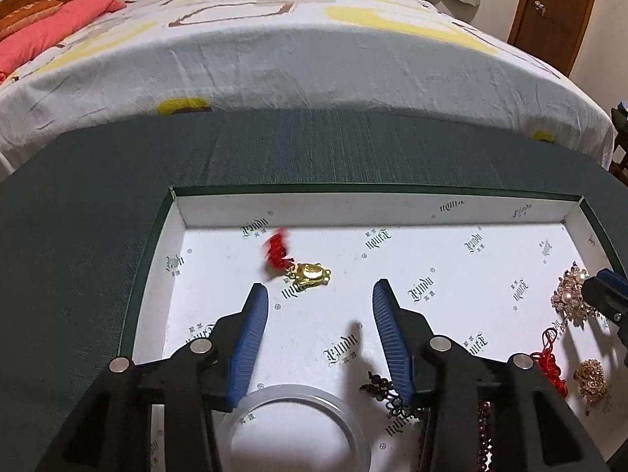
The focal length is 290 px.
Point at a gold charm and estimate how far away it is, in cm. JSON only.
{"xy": [308, 276], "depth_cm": 15.8}
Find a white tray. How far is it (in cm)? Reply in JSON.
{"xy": [480, 263], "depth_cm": 17.3}
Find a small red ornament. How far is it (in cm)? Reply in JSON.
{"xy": [545, 358], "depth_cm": 12.1}
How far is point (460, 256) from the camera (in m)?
0.175
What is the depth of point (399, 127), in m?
0.312
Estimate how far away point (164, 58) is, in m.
0.292
